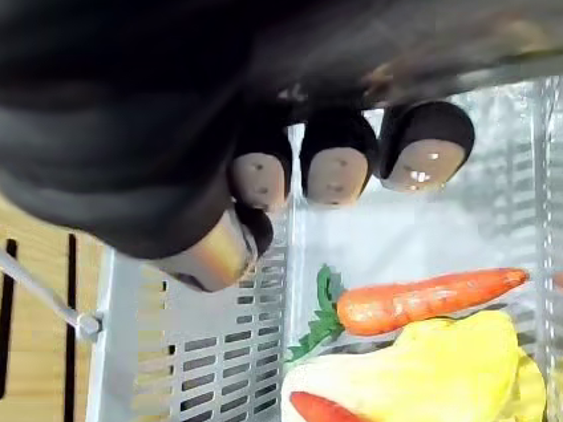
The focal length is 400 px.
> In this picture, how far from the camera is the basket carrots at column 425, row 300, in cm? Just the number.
28
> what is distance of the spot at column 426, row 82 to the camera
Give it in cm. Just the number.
9
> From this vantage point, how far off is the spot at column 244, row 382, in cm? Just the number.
32
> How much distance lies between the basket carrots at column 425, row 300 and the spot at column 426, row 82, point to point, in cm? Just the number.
22
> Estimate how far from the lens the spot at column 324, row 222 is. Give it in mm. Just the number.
359
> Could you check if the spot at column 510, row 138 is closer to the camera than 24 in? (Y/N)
Y
